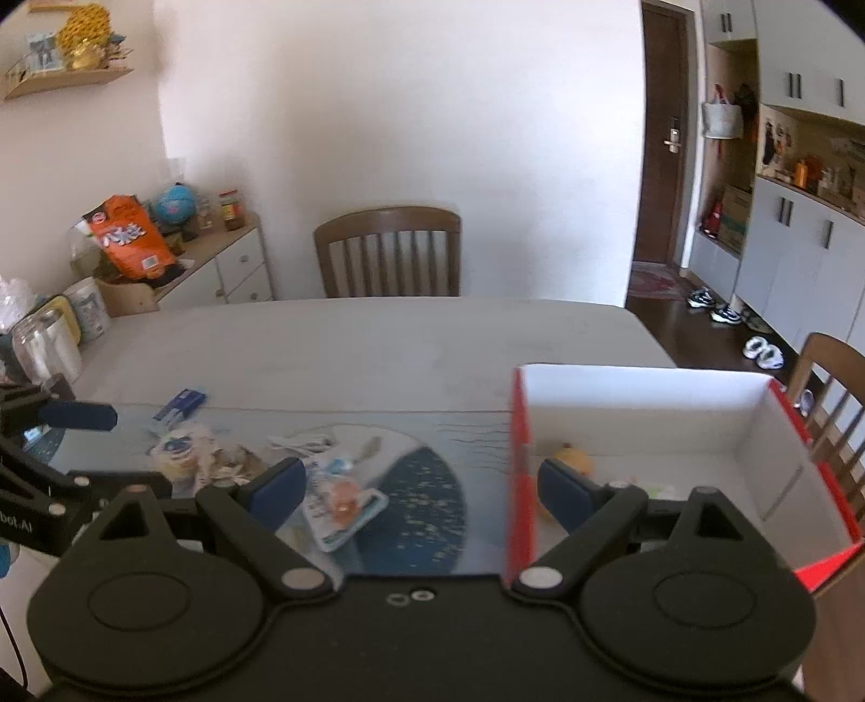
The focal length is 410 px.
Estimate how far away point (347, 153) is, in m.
1.100
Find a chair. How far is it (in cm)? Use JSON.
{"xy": [388, 250], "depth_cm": 124.2}
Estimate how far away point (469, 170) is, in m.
1.111
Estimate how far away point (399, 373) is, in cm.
51.6
